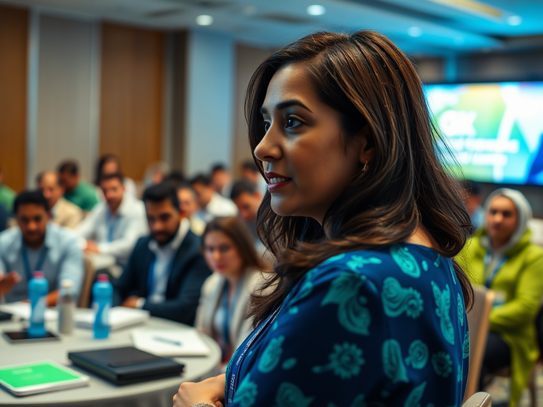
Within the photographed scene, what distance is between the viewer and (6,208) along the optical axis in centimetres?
640

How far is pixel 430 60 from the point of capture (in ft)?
41.2

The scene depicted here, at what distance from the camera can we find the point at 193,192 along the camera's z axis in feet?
20.9

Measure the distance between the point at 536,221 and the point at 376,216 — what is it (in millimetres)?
4940

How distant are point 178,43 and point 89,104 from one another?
196 cm

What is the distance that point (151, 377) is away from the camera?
189 centimetres

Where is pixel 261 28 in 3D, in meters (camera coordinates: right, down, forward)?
(-0.17, -3.00, 9.96)

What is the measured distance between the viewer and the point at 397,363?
782 millimetres

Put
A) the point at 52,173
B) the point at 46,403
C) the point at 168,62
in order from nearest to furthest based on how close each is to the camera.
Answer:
the point at 46,403
the point at 52,173
the point at 168,62

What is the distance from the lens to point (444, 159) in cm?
117

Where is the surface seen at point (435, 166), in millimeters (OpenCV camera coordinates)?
(293, -67, 1042)

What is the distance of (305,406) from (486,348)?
3062 millimetres

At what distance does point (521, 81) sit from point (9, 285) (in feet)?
21.9

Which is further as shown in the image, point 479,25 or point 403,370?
point 479,25

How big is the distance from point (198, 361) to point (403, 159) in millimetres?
1467

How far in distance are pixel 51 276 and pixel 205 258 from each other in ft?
3.28

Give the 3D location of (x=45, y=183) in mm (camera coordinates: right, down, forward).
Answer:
(-2578, -227, 6621)

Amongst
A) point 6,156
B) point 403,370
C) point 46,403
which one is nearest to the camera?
point 403,370

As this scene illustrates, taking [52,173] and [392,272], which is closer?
[392,272]

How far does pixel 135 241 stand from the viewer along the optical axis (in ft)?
18.5

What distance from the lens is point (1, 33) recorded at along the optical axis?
8461mm

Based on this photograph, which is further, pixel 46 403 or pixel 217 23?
pixel 217 23

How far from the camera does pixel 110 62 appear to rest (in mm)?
9641
